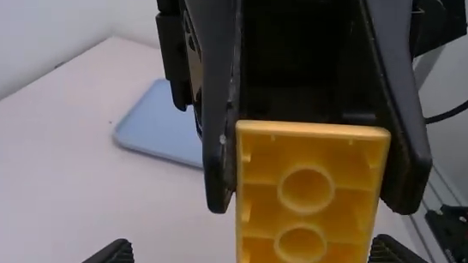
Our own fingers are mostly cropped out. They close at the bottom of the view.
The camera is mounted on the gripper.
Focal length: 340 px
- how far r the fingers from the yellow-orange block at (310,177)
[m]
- 0.035 m.
